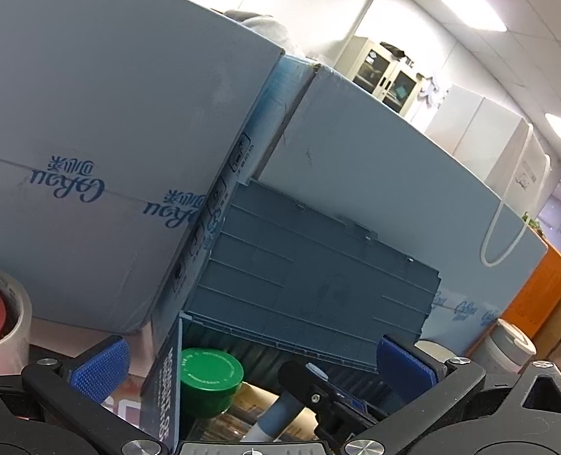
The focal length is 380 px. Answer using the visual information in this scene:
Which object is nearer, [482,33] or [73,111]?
[73,111]

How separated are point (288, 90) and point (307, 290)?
14.0 centimetres

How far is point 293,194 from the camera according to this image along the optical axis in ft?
0.86

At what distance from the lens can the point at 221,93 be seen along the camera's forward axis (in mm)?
236

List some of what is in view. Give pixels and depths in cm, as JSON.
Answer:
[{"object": "green-capped jar", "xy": [210, 378], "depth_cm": 22.4}, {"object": "cylinder", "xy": [279, 414], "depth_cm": 22.2}]

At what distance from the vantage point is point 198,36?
0.21 meters

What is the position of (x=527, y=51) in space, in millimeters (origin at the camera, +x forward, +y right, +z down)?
(2855, 2433, -1745)

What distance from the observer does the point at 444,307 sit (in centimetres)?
41.2

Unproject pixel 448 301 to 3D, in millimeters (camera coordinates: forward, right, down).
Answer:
(409, 198, 84)

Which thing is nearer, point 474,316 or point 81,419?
point 81,419

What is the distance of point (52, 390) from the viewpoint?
0.07m

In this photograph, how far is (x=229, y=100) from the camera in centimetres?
24.0

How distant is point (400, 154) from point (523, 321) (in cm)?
51.4

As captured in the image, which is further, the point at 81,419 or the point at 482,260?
the point at 482,260

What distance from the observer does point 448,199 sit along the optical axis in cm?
32.0

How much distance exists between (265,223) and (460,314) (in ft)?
1.06

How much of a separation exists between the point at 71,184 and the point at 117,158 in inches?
1.48

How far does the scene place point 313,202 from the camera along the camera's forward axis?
272mm
